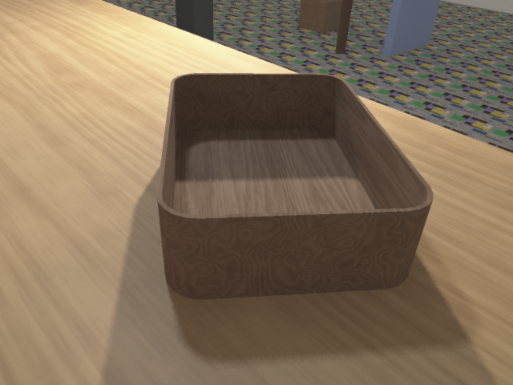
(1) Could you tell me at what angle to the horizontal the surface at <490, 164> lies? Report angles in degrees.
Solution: Around 0°.
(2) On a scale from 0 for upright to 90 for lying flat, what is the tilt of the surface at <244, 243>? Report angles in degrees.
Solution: Around 0°.
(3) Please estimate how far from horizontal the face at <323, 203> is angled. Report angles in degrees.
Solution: Around 0°.
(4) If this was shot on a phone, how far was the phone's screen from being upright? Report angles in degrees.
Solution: Around 34°.
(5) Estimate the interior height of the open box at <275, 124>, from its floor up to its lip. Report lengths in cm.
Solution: Around 5.8 cm.
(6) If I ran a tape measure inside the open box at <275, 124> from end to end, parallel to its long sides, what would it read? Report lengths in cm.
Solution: Around 21.7 cm.
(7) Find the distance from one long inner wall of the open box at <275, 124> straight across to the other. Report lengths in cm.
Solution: Around 15.5 cm.
